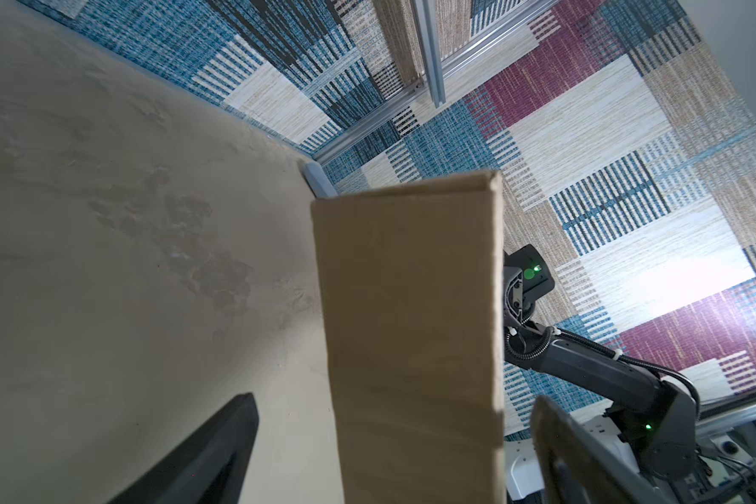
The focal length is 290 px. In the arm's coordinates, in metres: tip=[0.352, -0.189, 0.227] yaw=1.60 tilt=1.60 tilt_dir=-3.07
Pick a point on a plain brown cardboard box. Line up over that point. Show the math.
Plain brown cardboard box: pixel (409, 243)
Going straight down, the gripper lands at: (361, 425)
Offset right in the picture ≈ -0.044 m, ignoring height (the point only appears right of the landing spot because of the viewpoint)
Offset up in the picture ≈ 0.001 m
Picture right, in the arm's axes = (cos(yaw), sin(yaw)) = (cos(1.60), sin(1.60)) = (-0.029, 1.000)
Picture up, in the arm's axes = (-sin(yaw), cos(yaw)) = (-1.000, -0.029)
Move = offset right × picture right + offset up × picture up = -0.044 × (-0.029, 1.000) + 0.001 × (-1.000, -0.029) = (0.000, -0.044) m
Target = tip + move = (0.352, -0.189) + (0.000, -0.044) = (0.352, -0.233) m
Distance to move = √(0.000² + (-0.044)²) = 0.044 m
Lined up before the move (within 0.02 m)? 0.044 ≥ 0.02, so no
